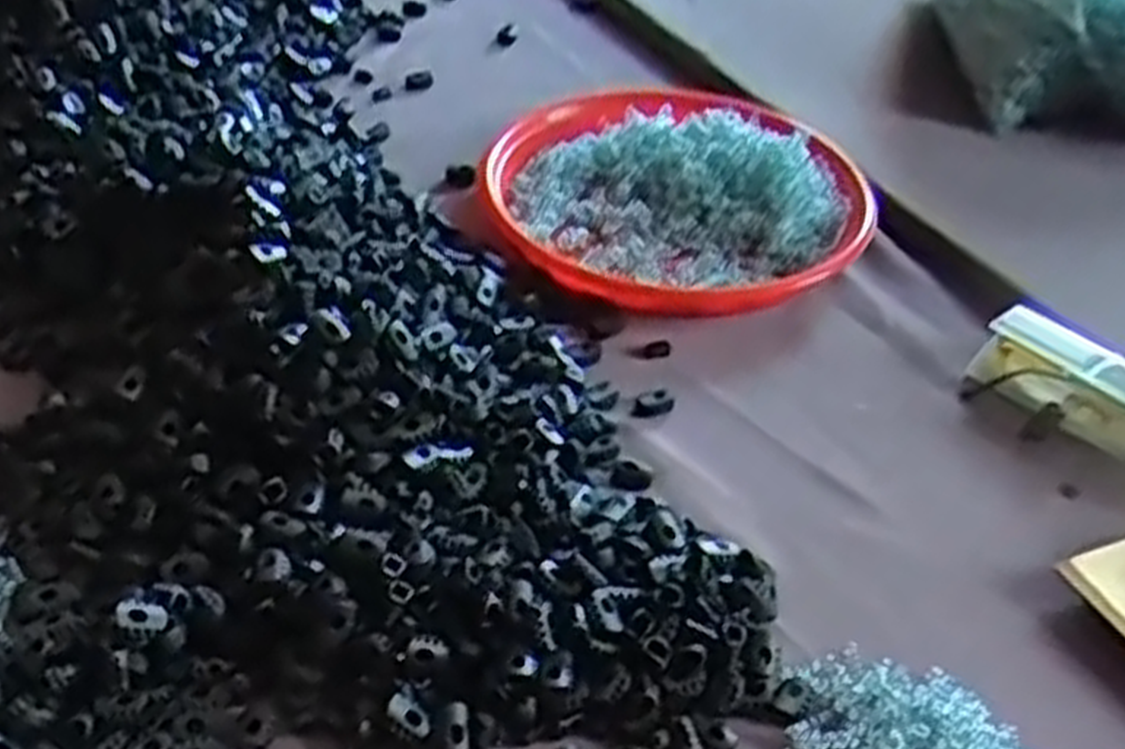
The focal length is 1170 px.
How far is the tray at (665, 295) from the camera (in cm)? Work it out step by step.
Edges: (474, 199), (876, 199)
Actual span: about 26.3 cm
Span in pixels = 876 - 474 = 402 px
Depth = focal length * actual span / span in pixels = 1170 * 26.3 / 402 = 76.5 cm
